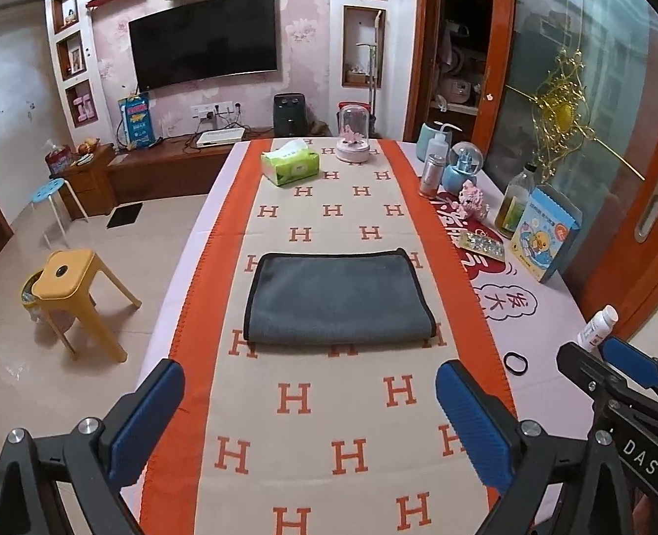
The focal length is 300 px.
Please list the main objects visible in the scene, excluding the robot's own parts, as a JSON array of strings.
["television", "table", "tablecloth", "grey cloth", "tissue pack", "dome ornament", "globe ornament", "pump bottle", "clear bottle", "blue box", "white bottle", "black hair tie", "yellow stool", "blue stool", "wooden cabinet", "glass door"]
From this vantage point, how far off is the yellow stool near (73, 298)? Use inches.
33.6 in or so.
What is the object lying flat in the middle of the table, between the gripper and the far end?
It is a folded grey cloth with black edging.
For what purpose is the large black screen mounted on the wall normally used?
Watching programmes and videos
